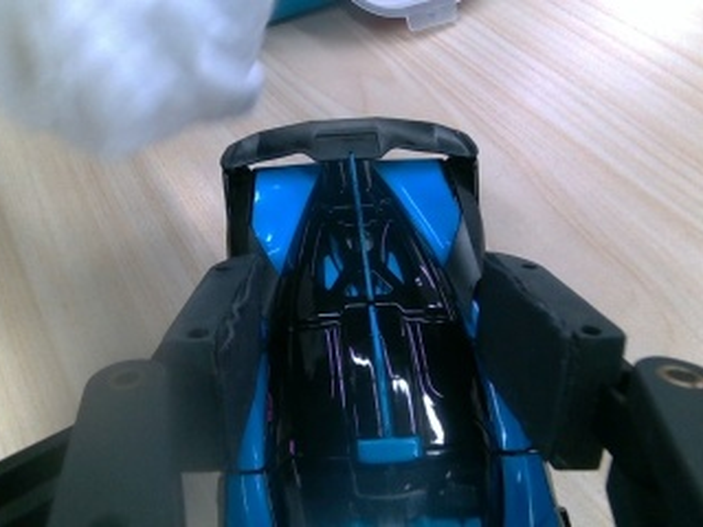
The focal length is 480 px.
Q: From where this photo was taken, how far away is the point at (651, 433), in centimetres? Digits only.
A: 5.8
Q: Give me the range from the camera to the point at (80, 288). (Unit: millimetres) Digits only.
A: 140
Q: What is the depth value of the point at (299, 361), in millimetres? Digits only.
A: 83
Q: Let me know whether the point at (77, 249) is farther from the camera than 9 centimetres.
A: yes
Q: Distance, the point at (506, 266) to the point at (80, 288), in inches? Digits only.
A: 4.8
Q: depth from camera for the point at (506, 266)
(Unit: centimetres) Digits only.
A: 8.6
